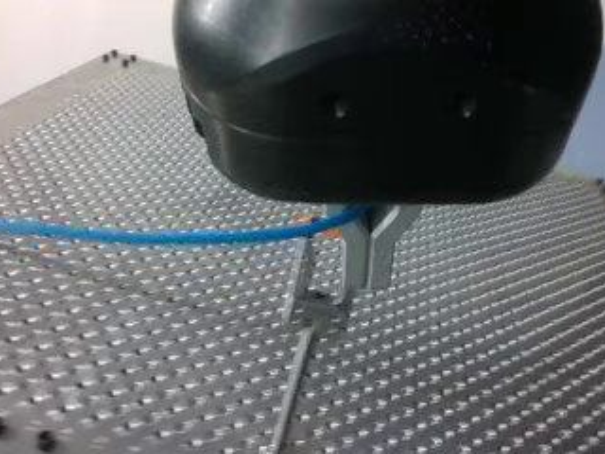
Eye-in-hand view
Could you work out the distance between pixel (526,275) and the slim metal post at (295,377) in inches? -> 14.3 inches.
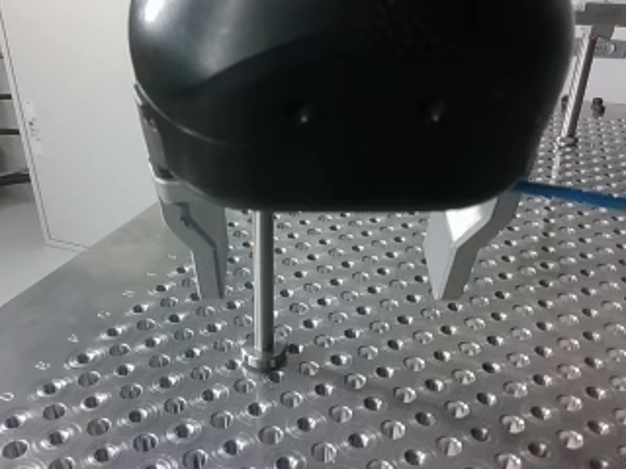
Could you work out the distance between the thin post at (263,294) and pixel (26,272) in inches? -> 60.6 inches.
